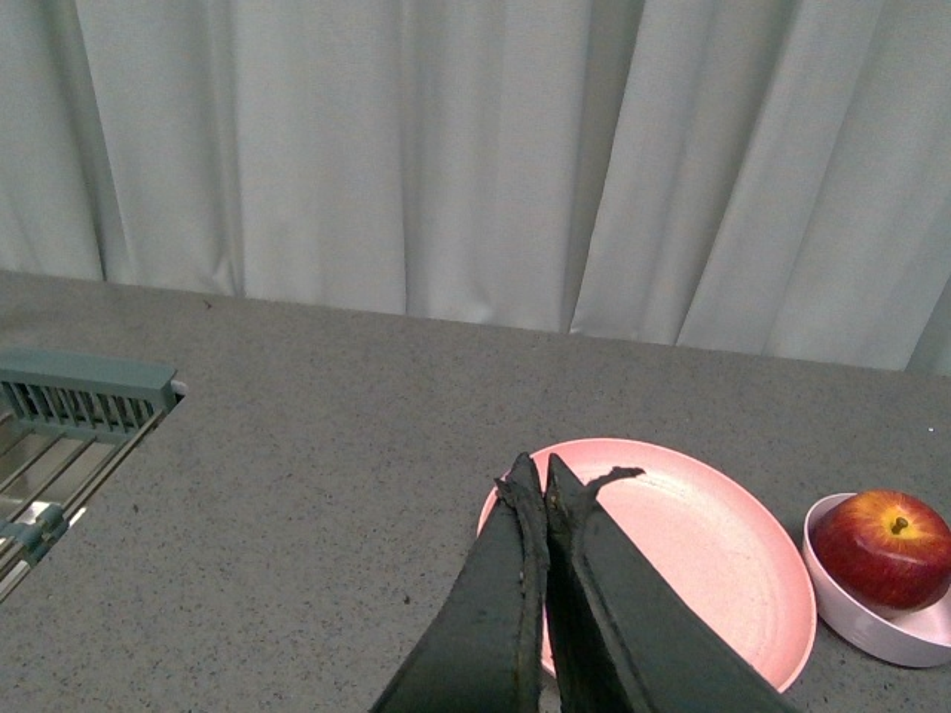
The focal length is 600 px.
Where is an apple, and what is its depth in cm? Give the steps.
Position in the image: (880, 542)
Endpoints: (848, 591), (931, 508)
Span in the image = √((931 - 848)² + (591 - 508)²) = 117 px
Physical span ≈ 7.9 cm
Depth = focal length · physical span / span in the image = 600 · 7.9 / 117 = 40.5 cm
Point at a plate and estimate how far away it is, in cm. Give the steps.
Position in the image: (708, 535)
Endpoints: (587, 439), (814, 635)
Span in the image = √((814 - 587)² + (635 - 439)²) = 300 px
Physical span ≈ 20.9 cm
Depth = focal length · physical span / span in the image = 600 · 20.9 / 300 = 41.8 cm
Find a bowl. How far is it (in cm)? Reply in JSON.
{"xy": [913, 639], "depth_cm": 35.8}
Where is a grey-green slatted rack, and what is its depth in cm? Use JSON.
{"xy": [75, 409], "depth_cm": 62.9}
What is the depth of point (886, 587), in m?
0.377
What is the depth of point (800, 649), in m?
0.358
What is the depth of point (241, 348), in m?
0.661
